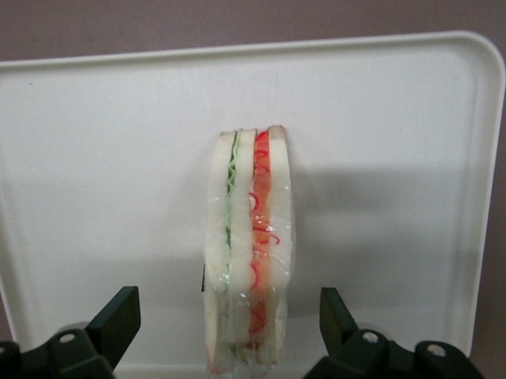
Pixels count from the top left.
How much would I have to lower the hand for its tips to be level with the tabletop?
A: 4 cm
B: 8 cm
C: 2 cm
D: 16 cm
B: 8 cm
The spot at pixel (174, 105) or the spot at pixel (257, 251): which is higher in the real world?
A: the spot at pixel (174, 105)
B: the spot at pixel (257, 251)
B: the spot at pixel (257, 251)
